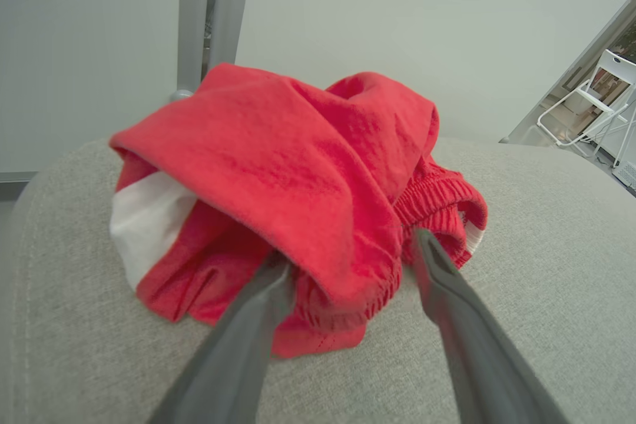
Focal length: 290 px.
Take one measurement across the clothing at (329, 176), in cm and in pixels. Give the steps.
Physical size ≈ 16.3 cm
Endpoints: (143, 301), (434, 107)
Size in the image = √((434 − 143)² + (301 − 107)²) = 350 px
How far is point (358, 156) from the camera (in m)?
0.11
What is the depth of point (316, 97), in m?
0.11
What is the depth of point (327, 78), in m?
0.53
